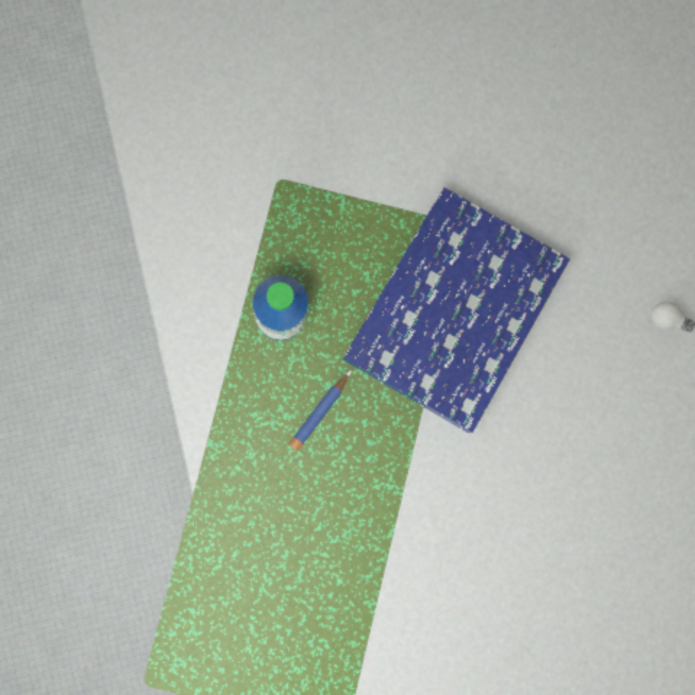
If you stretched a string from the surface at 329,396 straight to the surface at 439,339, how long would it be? 15.6 cm
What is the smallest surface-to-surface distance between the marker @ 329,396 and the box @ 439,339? 0.7 cm
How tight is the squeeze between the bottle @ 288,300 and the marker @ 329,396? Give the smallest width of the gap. 8.0 cm
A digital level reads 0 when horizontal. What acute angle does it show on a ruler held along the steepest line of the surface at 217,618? 0°
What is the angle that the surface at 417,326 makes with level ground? 0°
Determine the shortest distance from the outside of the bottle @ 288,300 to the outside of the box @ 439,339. 6.5 cm
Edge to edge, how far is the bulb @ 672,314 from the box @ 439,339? 12.6 cm
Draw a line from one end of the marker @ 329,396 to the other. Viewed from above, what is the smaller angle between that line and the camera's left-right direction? 53°
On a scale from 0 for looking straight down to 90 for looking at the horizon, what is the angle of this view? 8°
